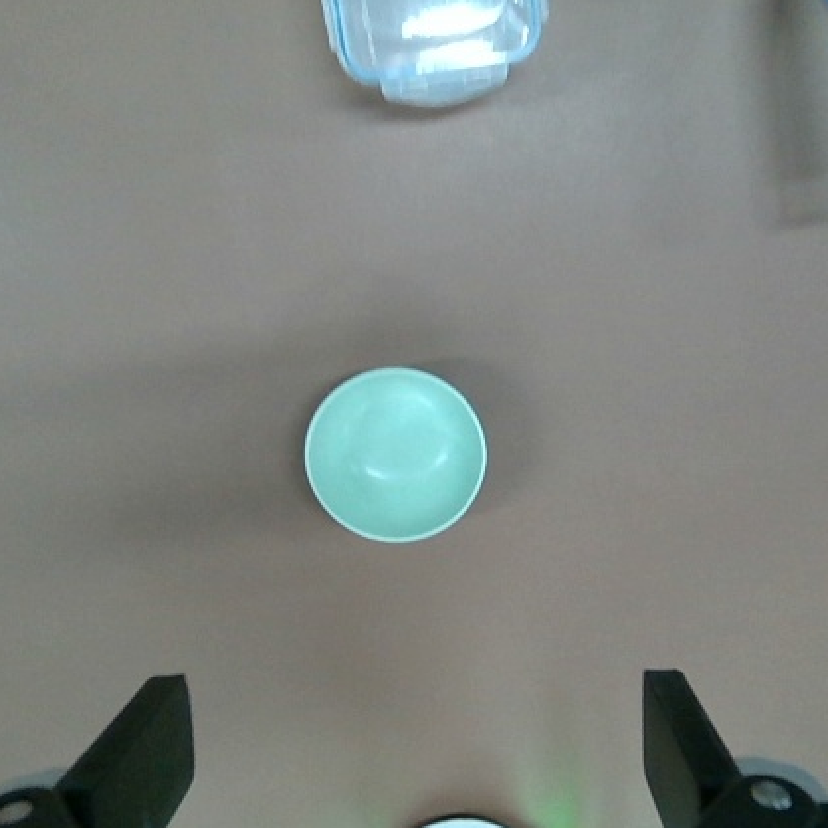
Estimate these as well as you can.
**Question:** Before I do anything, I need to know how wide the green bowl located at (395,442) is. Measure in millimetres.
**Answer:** Roughly 138 millimetres.

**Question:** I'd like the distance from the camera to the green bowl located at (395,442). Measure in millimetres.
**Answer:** Roughly 609 millimetres.

